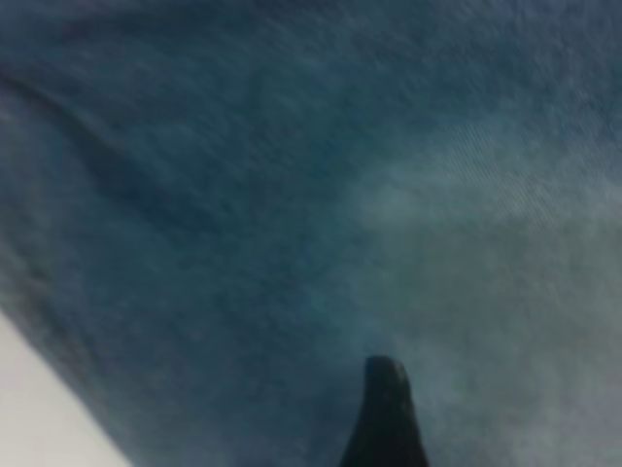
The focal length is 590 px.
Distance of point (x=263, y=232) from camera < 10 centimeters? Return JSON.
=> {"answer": false}
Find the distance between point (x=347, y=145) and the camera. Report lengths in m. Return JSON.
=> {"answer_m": 0.174}
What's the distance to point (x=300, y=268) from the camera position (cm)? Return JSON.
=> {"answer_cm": 17.6}
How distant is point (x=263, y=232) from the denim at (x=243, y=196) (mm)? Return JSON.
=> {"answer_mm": 12}
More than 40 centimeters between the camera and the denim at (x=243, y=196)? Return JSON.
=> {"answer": false}
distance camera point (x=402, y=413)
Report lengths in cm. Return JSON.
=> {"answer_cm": 10.0}
